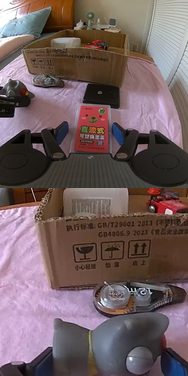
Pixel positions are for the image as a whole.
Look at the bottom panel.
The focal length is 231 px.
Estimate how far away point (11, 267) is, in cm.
25.1
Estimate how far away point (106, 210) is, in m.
0.276
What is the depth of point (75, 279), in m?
0.215
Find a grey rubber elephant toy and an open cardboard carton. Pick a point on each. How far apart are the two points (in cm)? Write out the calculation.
Grey rubber elephant toy: at (108, 352), depth ≈ 12.1 cm
Open cardboard carton: at (155, 244), depth ≈ 19.8 cm
Offset across the image ≈ 8.7 cm
Depth offset = 19.8 − 12.1 = 7.7 cm
Straight-line distance = √(offset across the image² + depth offset²) = √(8.7² + 7.7²) = 11.6 cm
